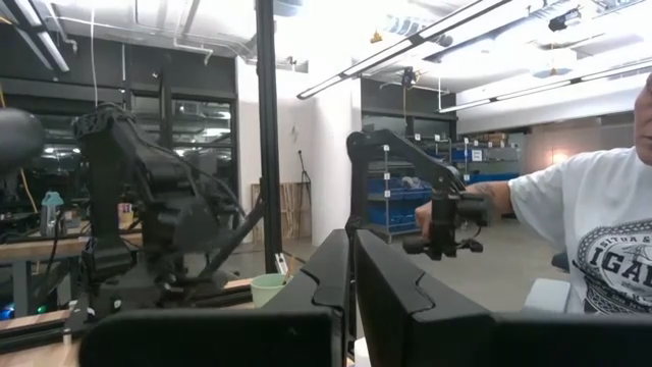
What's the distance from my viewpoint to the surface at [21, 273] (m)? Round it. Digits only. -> 1.59
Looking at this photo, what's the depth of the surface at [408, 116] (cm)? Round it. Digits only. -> 543
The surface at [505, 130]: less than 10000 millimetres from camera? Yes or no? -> Yes
